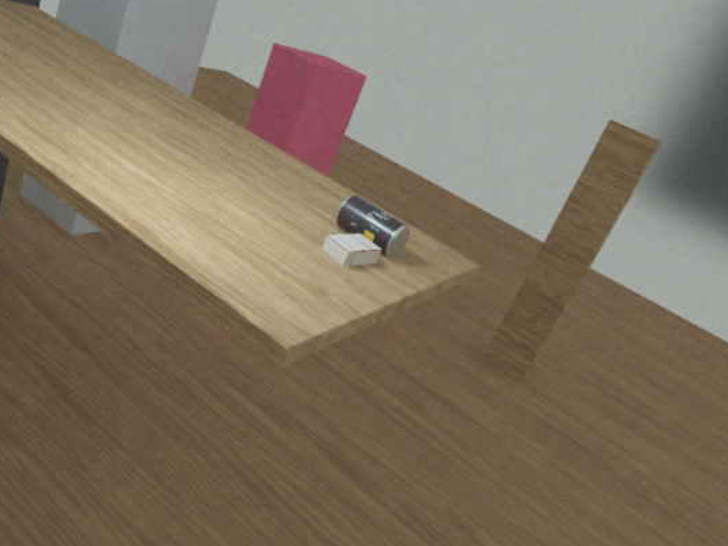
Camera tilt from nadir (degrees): 68°
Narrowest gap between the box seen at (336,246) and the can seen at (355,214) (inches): 0.8 inches
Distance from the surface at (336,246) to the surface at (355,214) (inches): 4.7 inches
